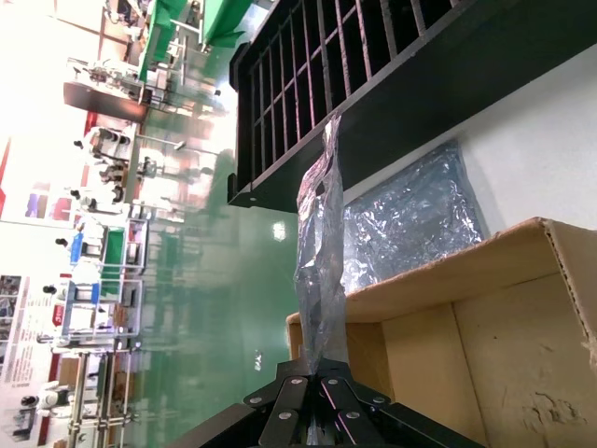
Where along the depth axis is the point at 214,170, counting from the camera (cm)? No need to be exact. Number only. 404
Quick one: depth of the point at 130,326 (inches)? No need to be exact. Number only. 239
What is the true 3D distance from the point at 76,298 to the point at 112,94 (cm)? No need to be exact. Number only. 370
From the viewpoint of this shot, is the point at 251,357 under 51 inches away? no
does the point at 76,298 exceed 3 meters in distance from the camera yes
